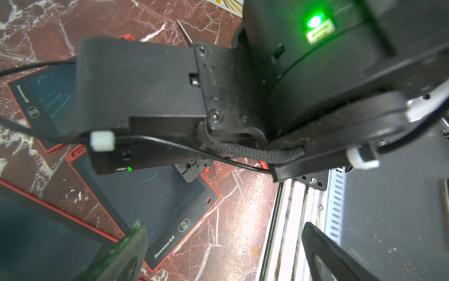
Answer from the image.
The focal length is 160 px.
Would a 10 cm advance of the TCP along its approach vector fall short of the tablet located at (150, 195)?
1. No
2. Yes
2
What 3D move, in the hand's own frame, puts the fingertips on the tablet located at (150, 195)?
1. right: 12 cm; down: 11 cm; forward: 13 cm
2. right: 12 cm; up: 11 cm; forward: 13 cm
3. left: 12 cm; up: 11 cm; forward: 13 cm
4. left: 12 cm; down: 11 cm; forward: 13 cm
4
